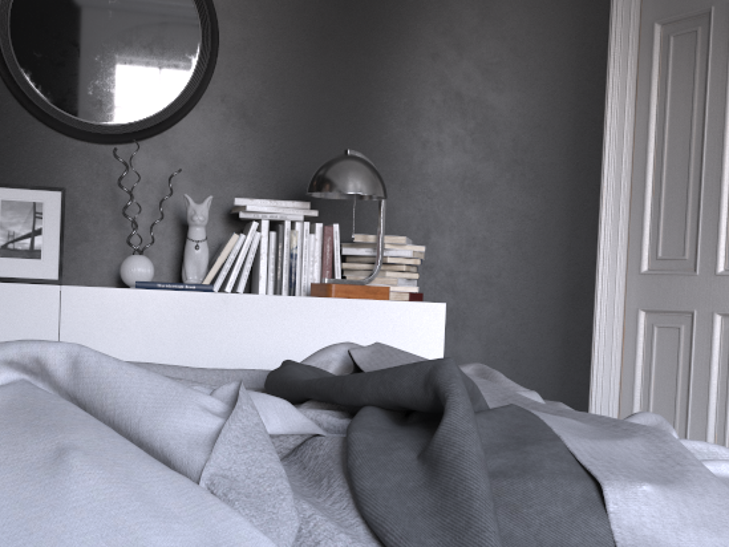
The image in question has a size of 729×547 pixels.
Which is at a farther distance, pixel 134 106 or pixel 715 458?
pixel 134 106

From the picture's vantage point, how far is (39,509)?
4.32ft

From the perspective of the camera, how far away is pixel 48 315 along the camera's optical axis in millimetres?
4353

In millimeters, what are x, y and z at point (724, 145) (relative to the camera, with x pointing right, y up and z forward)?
(1556, 554, 5061)

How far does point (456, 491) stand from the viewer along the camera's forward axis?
1.40 m

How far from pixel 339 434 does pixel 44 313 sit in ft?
8.99

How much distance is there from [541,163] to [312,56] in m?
1.16

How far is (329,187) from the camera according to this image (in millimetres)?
4580

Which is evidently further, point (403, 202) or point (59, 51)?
point (403, 202)

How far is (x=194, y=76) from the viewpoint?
509 cm

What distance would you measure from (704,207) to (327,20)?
185 cm

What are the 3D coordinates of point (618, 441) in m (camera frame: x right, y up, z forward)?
(0.37, -0.24, 1.68)

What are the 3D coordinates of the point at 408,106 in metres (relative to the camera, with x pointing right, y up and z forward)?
(0.20, 0.75, 5.35)

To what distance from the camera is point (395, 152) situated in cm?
533

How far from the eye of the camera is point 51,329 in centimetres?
435

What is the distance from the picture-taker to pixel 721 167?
507cm

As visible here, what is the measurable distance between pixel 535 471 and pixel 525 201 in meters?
4.05

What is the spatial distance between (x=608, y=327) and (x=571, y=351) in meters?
0.22

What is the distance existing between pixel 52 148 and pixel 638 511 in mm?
4010

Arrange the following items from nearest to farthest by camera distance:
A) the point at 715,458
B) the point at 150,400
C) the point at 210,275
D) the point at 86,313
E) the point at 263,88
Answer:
the point at 150,400
the point at 715,458
the point at 86,313
the point at 210,275
the point at 263,88

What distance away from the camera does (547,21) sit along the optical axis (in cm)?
550

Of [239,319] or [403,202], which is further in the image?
[403,202]

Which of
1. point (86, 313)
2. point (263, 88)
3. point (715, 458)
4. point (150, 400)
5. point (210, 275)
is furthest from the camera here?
point (263, 88)
